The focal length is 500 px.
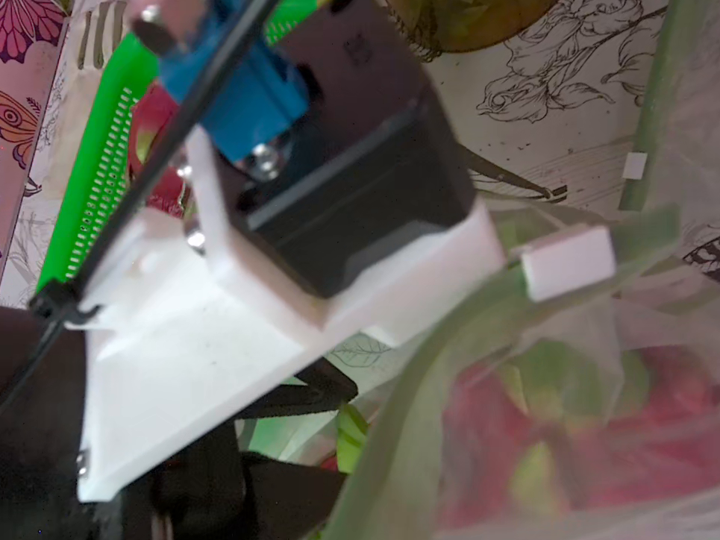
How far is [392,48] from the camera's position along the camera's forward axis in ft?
0.278

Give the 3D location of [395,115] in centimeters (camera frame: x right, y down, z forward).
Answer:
(0.4, -2.1, 7.7)

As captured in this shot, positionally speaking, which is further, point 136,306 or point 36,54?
point 36,54

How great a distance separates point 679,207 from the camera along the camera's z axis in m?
0.345

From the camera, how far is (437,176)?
8.0 centimetres

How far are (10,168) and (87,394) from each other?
0.774 meters

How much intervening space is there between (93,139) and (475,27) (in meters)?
0.337

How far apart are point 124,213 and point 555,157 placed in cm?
34.3

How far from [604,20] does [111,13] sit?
0.566 m

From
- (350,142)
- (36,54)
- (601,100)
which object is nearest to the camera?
(350,142)

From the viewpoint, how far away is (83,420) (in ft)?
0.344

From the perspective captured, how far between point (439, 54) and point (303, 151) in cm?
38.3

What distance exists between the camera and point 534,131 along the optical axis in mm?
389

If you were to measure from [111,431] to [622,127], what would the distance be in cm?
36.6

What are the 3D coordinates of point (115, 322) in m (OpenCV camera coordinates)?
(-0.056, 0.011, 0.105)

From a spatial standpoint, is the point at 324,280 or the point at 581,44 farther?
the point at 581,44

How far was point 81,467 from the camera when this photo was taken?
100mm

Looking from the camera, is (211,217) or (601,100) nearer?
(211,217)

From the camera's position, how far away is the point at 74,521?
10.4cm

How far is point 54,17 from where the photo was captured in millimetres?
739

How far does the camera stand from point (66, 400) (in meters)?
0.103

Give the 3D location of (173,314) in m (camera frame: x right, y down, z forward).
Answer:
(-0.040, 0.009, 0.101)

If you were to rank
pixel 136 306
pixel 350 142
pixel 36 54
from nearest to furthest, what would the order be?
pixel 350 142 < pixel 136 306 < pixel 36 54
